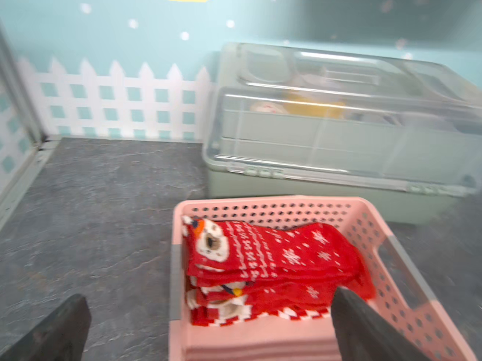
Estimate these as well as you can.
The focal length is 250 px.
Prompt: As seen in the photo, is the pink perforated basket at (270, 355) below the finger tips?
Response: yes

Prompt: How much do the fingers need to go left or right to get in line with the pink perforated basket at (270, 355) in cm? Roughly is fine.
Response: 7 right

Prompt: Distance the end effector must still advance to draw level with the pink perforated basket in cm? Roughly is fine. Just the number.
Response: 11

